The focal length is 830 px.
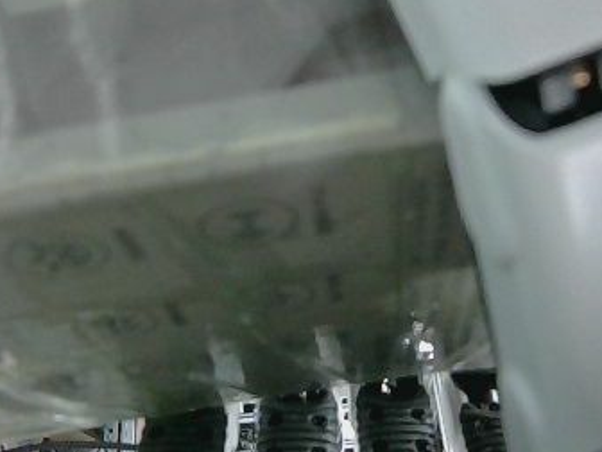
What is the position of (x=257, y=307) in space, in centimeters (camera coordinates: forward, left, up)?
(10.8, 0.6, -1.1)

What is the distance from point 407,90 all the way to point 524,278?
0.87 inches

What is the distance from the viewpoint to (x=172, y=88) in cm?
8.3

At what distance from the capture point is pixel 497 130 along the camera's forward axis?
0.219ft

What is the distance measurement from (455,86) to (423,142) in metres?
0.011

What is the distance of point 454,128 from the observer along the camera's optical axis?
7.0 centimetres

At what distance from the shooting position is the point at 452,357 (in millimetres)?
135

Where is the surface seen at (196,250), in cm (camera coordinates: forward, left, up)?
(9.2, 1.2, -0.3)

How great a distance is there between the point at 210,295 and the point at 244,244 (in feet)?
0.043

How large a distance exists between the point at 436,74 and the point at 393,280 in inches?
1.55

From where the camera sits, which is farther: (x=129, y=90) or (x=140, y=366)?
(x=140, y=366)

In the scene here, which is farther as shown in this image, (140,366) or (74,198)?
(140,366)

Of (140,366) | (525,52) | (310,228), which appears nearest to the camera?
(525,52)

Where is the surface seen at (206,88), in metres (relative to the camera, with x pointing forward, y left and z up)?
(0.082, 0.009, 0.014)

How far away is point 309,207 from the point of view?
8.7 centimetres

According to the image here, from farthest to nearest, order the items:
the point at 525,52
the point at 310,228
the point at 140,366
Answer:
the point at 140,366 > the point at 310,228 > the point at 525,52

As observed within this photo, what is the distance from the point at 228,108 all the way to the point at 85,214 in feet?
0.058

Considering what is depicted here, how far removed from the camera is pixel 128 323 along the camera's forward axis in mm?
107

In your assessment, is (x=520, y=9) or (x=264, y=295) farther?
(x=264, y=295)

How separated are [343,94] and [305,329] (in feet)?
0.148

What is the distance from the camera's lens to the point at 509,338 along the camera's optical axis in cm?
7.3

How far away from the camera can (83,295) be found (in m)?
0.098

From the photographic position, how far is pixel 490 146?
6.7cm
